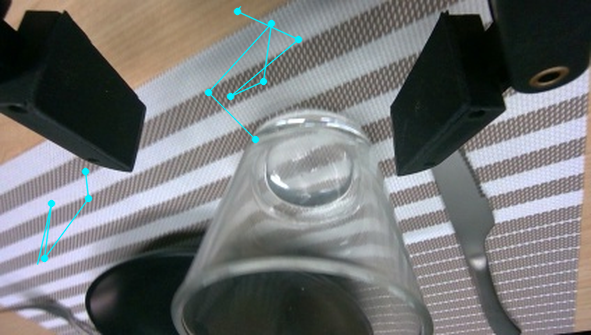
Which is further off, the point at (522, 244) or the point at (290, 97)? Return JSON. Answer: {"answer": "point at (522, 244)"}
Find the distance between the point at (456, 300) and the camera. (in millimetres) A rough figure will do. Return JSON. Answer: {"answer_mm": 219}
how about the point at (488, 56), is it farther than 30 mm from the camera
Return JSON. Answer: {"answer": true}
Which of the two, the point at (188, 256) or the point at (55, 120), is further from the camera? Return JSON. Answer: {"answer": "point at (188, 256)"}
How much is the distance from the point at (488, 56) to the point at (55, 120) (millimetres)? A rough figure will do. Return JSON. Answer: {"answer_mm": 96}
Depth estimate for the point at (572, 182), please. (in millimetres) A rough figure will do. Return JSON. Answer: {"answer_mm": 151}
